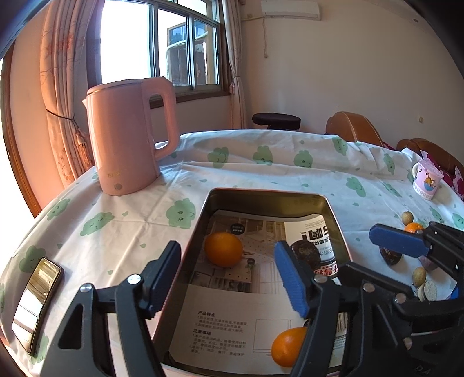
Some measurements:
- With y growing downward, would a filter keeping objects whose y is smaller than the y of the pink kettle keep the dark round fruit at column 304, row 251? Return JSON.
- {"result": "no"}
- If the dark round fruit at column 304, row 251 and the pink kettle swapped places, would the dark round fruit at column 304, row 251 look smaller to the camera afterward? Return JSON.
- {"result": "yes"}
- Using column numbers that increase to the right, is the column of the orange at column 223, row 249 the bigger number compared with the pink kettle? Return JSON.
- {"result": "yes"}
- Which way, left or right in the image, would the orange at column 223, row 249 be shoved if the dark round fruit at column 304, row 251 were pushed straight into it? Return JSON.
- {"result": "left"}
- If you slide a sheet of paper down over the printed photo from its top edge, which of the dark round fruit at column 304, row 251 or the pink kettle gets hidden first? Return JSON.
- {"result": "the pink kettle"}
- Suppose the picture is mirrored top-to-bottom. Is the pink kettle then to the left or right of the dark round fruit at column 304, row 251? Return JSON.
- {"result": "left"}
